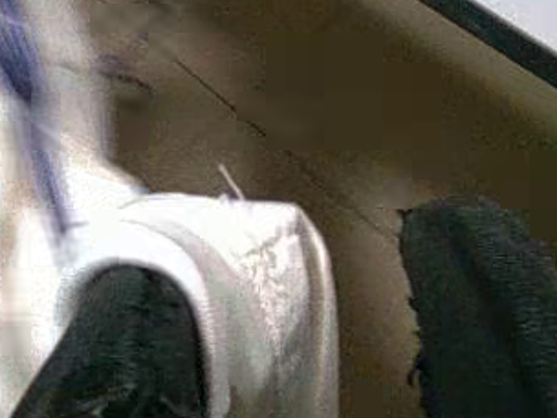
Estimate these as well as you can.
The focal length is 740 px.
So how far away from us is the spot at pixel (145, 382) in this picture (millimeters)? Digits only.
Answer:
66
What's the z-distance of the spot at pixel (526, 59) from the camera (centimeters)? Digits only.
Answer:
29.3
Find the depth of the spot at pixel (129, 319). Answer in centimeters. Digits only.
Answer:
7.2
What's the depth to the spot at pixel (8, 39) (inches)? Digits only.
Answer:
5.7
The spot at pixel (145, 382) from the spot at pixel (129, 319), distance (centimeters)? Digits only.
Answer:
0.8
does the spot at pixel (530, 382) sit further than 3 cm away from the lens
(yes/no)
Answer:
Yes.
